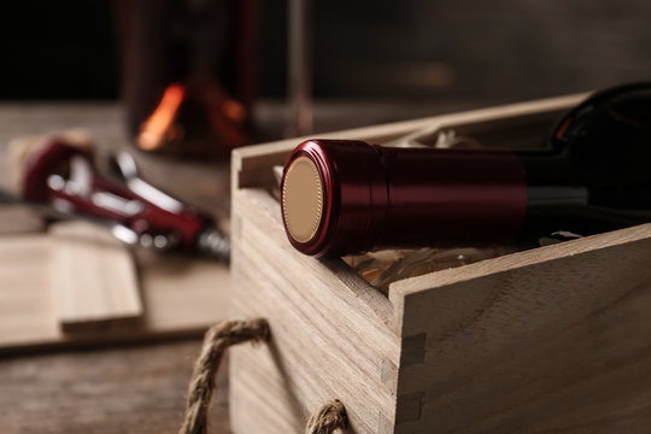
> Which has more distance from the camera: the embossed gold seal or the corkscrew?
the corkscrew
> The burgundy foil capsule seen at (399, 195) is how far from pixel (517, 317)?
approximately 4.3 cm
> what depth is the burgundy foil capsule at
approximately 30.6 cm
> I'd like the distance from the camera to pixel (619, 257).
approximately 32.2 cm
